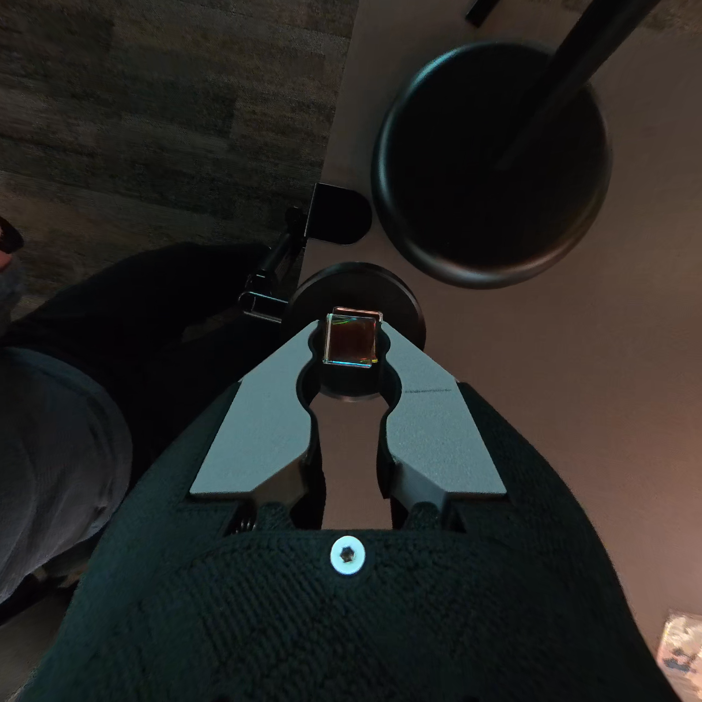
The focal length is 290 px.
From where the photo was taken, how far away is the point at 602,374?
0.333m

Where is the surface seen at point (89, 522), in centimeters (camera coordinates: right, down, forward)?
(-41.5, 27.2, 46.8)

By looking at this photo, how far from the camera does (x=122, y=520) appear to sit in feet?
0.194

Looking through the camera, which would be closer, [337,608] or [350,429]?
[337,608]

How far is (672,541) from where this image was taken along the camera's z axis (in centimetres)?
34.2

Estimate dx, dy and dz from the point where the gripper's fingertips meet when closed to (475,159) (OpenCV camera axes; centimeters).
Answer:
(12.4, -17.6, 13.8)

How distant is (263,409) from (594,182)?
38.4 cm

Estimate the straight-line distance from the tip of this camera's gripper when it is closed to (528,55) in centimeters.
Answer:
34.9

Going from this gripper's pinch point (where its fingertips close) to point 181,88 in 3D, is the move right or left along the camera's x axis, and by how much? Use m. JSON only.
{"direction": "left", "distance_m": 0.646}

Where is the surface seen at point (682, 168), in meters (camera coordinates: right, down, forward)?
(0.358, -0.198, 0.318)

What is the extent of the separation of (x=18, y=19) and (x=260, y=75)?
936 mm

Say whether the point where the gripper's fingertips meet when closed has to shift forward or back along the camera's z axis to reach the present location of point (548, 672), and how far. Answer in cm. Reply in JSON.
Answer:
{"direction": "back", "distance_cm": 11.5}

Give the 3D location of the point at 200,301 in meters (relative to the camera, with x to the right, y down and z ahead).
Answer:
(-0.355, -0.117, 0.694)

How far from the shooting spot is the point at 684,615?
346 mm

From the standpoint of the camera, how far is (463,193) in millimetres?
295

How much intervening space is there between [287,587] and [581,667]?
1.64 inches

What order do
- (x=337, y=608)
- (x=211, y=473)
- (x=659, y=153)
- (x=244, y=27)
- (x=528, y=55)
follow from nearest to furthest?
1. (x=337, y=608)
2. (x=211, y=473)
3. (x=528, y=55)
4. (x=659, y=153)
5. (x=244, y=27)

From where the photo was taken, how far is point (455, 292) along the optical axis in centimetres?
33.1

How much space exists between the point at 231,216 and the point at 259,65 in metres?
0.570

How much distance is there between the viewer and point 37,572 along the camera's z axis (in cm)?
65.5

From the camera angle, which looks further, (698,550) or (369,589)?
(698,550)

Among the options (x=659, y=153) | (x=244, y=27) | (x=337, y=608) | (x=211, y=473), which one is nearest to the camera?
(x=337, y=608)

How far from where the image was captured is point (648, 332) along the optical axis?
0.329 meters

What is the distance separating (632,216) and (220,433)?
17.86 inches

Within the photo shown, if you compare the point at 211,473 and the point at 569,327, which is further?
the point at 569,327

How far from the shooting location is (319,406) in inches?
13.37

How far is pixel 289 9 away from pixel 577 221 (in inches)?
58.00
